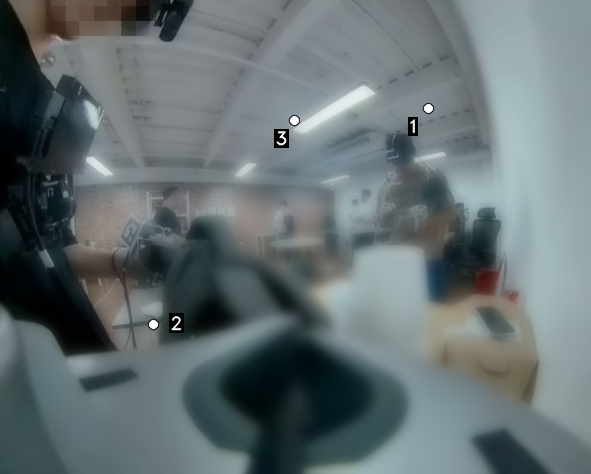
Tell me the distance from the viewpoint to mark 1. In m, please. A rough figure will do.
approx. 2.4 m

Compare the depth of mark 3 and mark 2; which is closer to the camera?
mark 2

